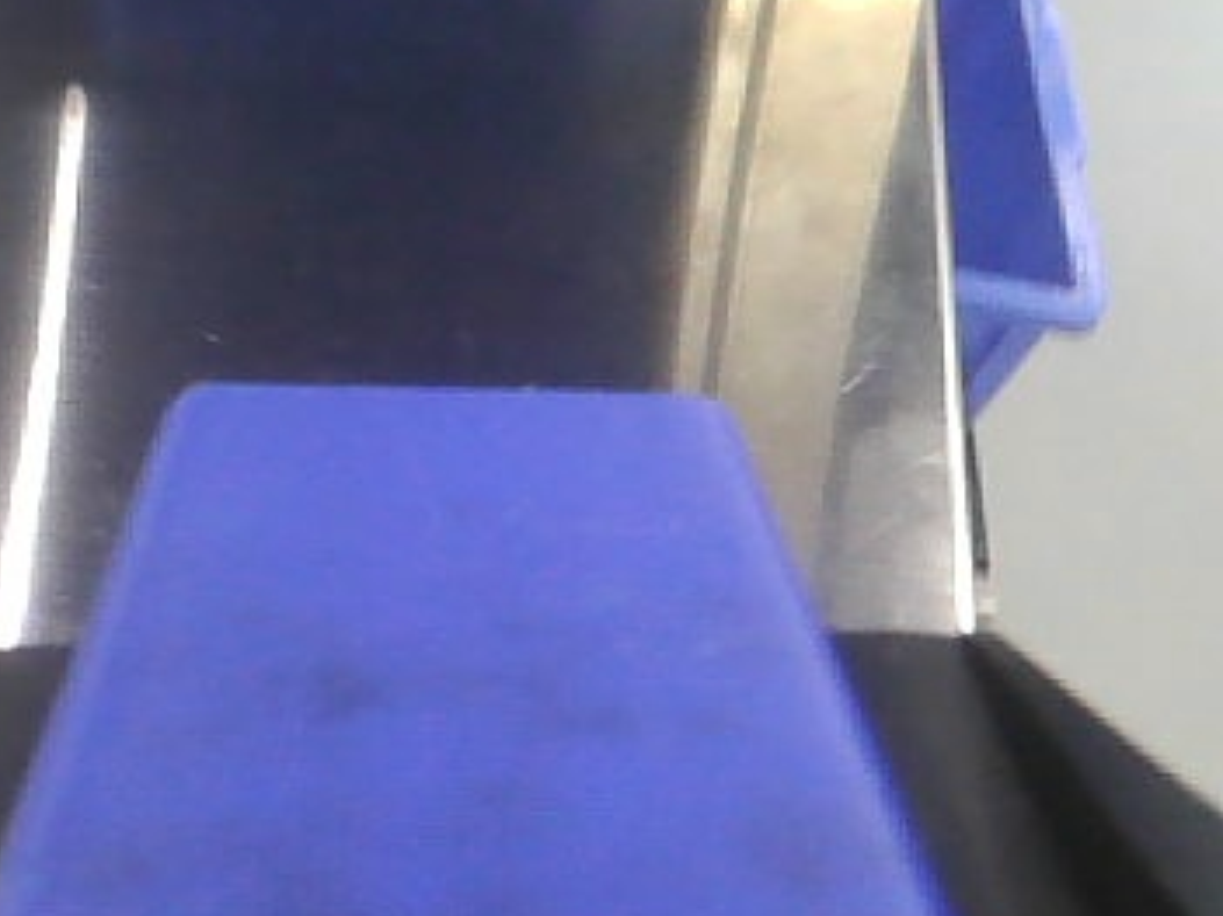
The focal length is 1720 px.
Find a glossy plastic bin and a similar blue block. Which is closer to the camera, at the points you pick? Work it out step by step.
Glossy plastic bin: pixel (998, 92), depth ≈ 107.5 cm
Similar blue block: pixel (458, 841), depth ≈ 7.7 cm
Compare the depths: 7.7 < 107.5
Closer to the camera: similar blue block
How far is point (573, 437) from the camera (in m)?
0.11
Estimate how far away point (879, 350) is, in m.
0.33
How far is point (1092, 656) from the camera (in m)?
1.20
